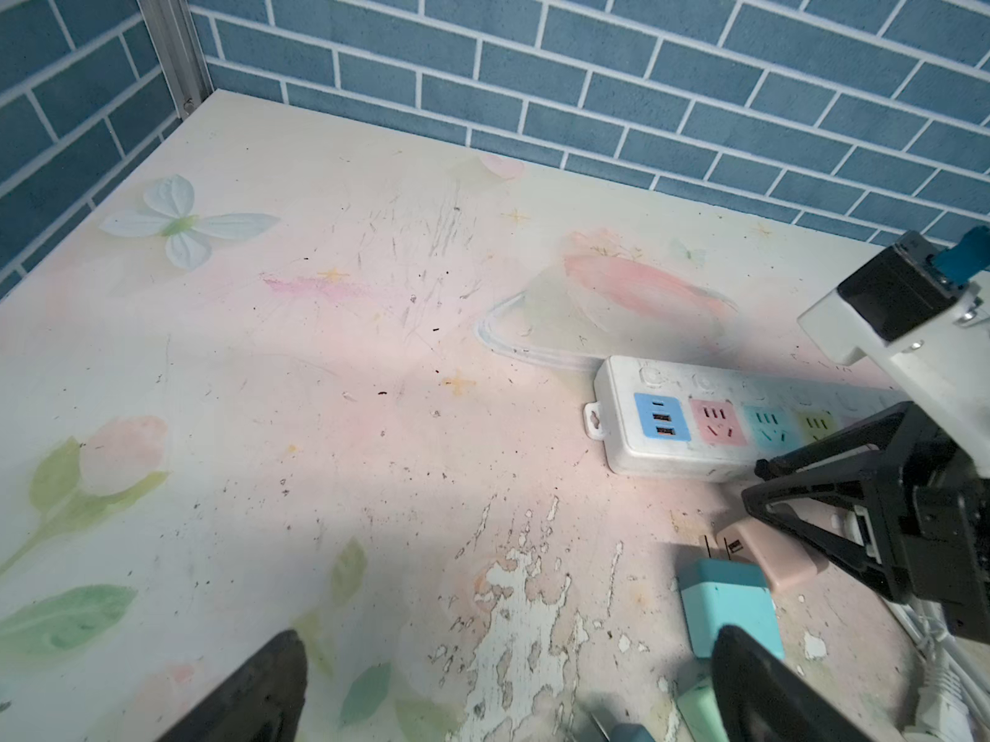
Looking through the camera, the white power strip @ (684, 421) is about 28 cm away.
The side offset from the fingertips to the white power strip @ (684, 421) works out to 12 cm to the right.
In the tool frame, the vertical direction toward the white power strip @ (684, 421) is down.
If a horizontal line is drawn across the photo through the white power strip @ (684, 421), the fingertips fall below it.
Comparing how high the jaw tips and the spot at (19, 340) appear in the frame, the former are lower.
